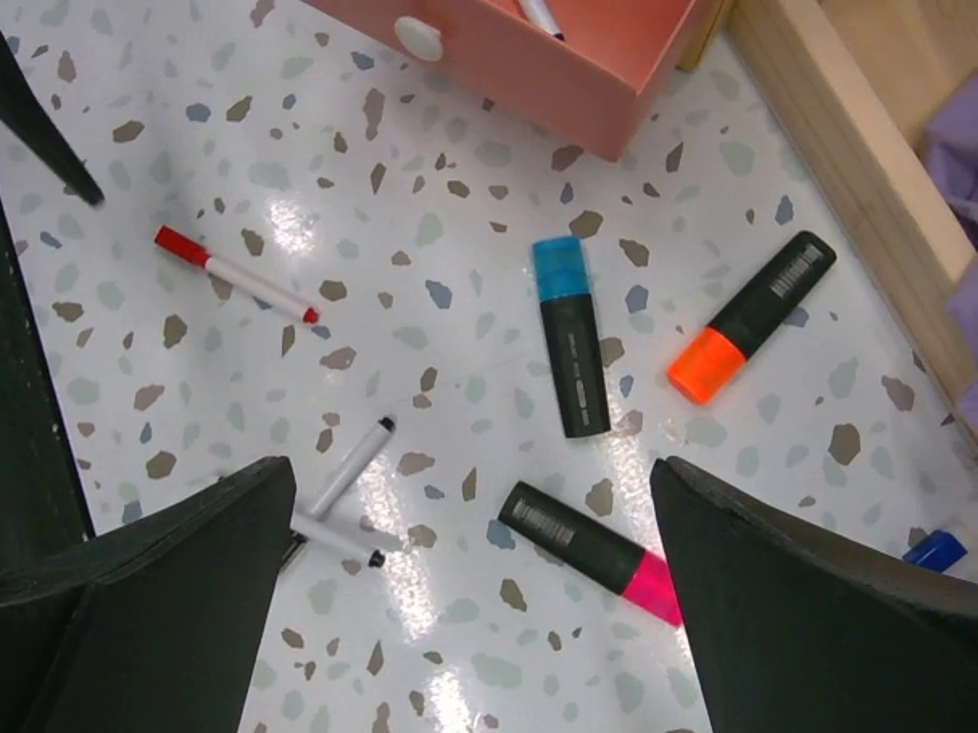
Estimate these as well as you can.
- If the pink highlighter at 579,540 were shoved sideways into the orange highlighter at 732,337, which side of the pink highlighter at 579,540 would take the hit, left or right, as the camera sees it?
= right
- If you walked around to the far side and faced the camera, would the orange highlighter at 732,337 be on your right or left relative to the pink highlighter at 579,540?
= left
